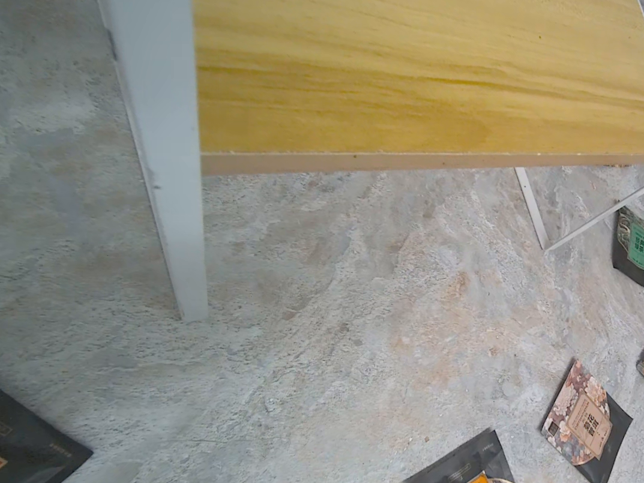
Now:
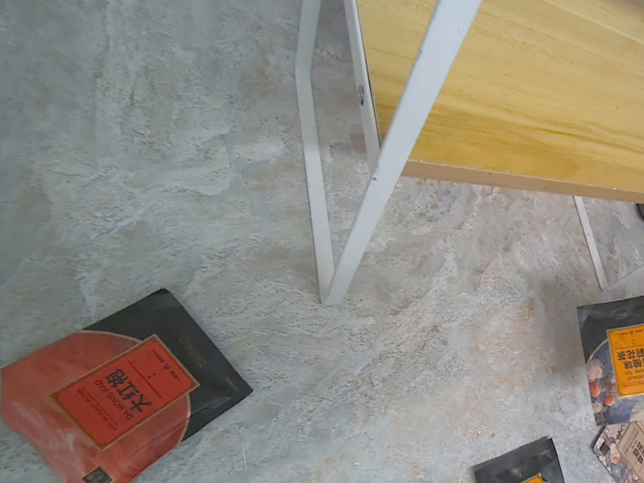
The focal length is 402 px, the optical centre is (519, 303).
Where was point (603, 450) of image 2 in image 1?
[552, 430]
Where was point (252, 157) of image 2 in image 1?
[41, 126]
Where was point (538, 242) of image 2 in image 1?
[465, 203]
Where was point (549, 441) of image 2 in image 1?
[492, 433]
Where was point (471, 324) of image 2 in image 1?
[390, 315]
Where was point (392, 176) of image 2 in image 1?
[188, 177]
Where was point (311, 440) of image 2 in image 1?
out of view
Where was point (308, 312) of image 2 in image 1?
[164, 334]
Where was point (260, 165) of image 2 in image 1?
[57, 136]
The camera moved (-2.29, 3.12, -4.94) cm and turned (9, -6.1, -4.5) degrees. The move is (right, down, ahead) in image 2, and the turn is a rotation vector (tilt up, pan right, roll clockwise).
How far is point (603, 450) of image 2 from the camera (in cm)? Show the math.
Same point in image 1: (552, 430)
Lens distortion: small, but non-square pixels can throw off triangulation
Depth by eye: about 37.2 cm
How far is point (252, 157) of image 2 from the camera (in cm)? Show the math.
Same point in image 1: (41, 126)
Lens distortion: small, but non-square pixels can throw off triangulation
Depth by eye: about 30.2 cm
